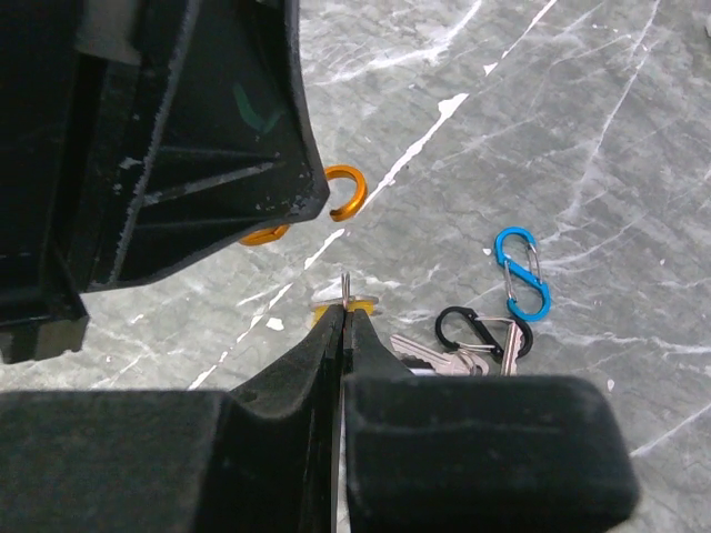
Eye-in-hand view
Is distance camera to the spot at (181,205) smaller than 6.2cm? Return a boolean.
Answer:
False
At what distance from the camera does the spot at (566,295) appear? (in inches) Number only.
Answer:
9.3
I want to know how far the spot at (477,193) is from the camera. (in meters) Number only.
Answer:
0.250
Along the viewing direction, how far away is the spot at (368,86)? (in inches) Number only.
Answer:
10.5
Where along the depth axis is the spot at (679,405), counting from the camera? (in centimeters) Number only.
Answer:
22.3
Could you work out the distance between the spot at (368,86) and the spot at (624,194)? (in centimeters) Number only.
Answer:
16.4
